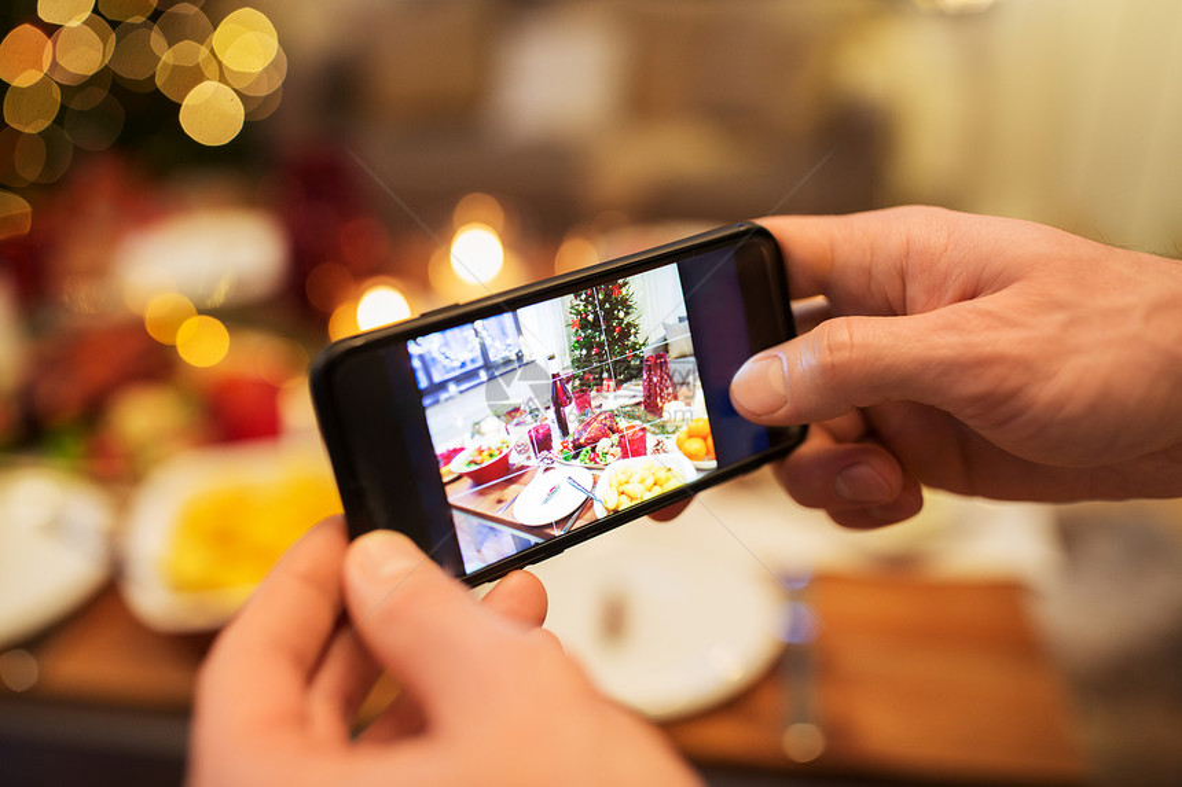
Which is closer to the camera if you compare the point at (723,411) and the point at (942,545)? The point at (723,411).
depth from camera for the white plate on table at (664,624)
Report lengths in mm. 744 mm.
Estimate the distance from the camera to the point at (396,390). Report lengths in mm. 477 mm.
